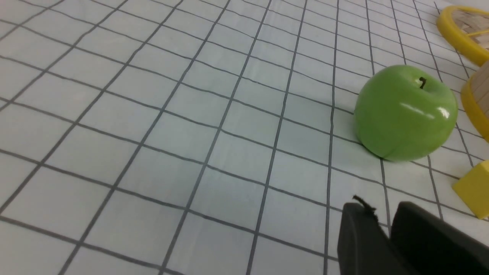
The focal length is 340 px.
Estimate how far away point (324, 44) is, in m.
0.414
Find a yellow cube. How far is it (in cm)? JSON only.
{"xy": [471, 188], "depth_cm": 28.6}
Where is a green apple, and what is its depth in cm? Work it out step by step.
Pixel: (406, 109)
Edges: (378, 156), (428, 74)
Apparent size = √((428 - 378)² + (156 - 74)²) = 96 px
Real size ≈ 7.6 cm
Distance = focal length · real size / apparent size = 340 · 7.6 / 96 = 26.9 cm
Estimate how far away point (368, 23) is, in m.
0.490
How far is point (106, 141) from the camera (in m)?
0.239
